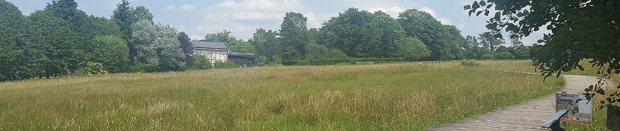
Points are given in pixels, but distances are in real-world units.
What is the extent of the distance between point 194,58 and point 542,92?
3984cm

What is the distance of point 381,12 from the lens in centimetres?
7835

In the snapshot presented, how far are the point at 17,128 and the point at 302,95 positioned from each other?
653 centimetres

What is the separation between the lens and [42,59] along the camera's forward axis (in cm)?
3744

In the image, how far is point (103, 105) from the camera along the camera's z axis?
11.3 metres

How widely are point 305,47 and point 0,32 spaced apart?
1409 inches

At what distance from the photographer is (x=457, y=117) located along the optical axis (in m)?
8.32

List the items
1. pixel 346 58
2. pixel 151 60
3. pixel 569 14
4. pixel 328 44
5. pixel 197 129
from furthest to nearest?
pixel 328 44
pixel 346 58
pixel 151 60
pixel 197 129
pixel 569 14

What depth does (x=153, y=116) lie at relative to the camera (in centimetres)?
911

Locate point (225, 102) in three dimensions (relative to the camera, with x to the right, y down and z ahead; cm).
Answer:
(-209, 93, 1137)

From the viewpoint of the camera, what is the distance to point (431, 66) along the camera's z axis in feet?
102

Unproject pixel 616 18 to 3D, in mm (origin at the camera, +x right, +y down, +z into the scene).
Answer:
(2153, -330, 3150)

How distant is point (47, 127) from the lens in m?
8.03

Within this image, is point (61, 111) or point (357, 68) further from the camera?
point (357, 68)

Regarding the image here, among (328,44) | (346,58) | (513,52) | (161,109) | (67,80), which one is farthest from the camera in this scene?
(328,44)

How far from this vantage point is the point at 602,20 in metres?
3.00

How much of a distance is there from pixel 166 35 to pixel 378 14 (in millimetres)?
40137

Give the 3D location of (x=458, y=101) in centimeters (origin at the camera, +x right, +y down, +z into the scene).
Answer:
(336, 82, 1021)

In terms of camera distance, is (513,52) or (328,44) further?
(328,44)

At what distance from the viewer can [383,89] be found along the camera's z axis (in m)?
13.7

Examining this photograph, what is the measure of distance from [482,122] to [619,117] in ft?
13.2

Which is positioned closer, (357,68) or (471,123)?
(471,123)

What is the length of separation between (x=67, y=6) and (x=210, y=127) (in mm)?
51442
